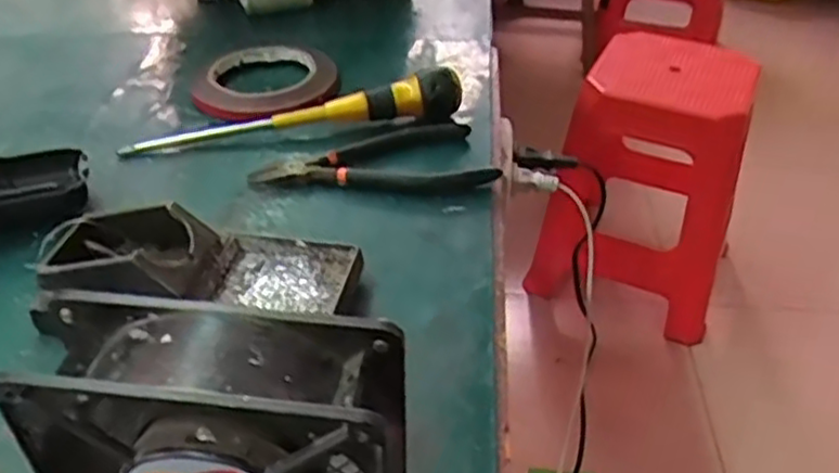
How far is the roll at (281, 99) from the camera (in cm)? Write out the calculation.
Endpoints: (190, 93), (336, 66)
Actual span ≈ 11.6 cm
Span in pixels = √((336 − 190)² + (93 − 66)²) = 148 px
Focal length ≈ 750 px
Depth = focal length × actual span ÷ span in pixels = 750 × 11.6 ÷ 148 = 58.8 cm
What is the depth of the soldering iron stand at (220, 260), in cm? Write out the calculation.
Endpoints: (43, 239), (362, 268)
Actual span ≈ 17.3 cm
Span in pixels = √((362 − 43)² + (268 − 239)²) = 320 px
Depth = focal length × actual span ÷ span in pixels = 750 × 17.3 ÷ 320 = 40.5 cm
